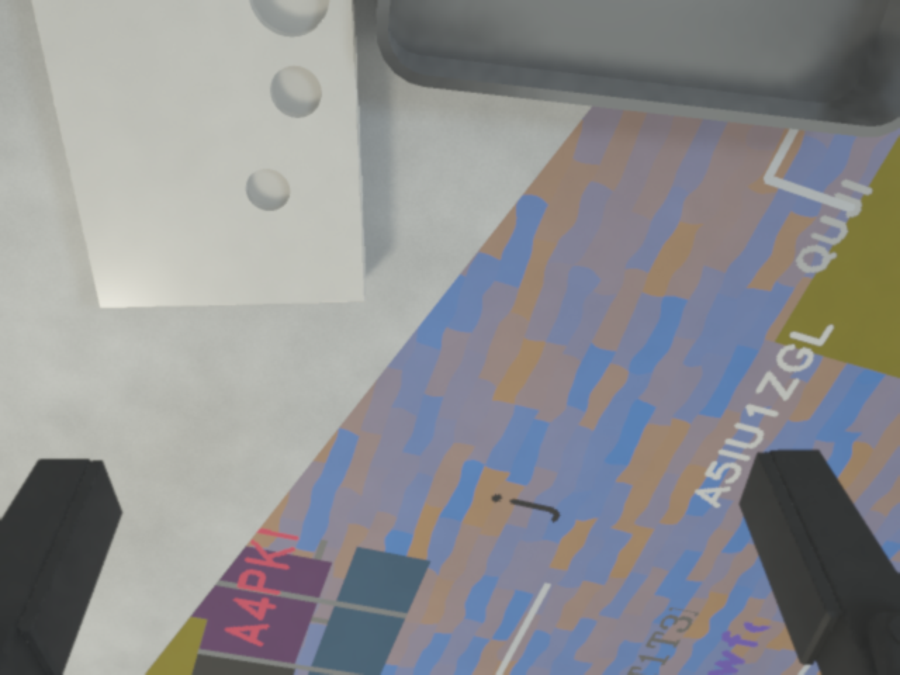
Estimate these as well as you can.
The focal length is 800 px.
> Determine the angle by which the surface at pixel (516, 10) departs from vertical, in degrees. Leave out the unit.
90
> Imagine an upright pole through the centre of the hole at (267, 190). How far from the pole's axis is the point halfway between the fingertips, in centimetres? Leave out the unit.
4
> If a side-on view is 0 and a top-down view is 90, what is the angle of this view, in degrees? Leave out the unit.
60
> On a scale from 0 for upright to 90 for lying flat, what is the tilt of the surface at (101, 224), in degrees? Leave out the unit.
90
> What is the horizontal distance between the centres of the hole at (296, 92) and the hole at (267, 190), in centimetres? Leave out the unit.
3
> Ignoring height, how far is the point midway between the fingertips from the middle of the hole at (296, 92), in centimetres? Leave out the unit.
4
